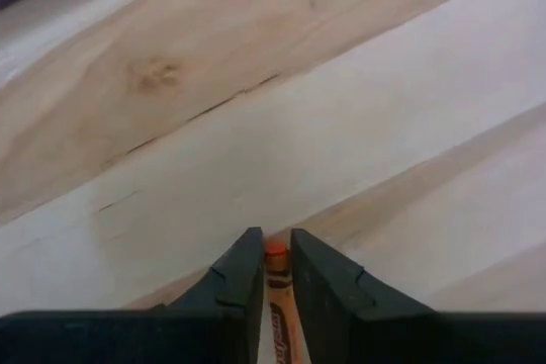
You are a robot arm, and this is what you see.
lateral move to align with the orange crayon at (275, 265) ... Left 0.1cm.
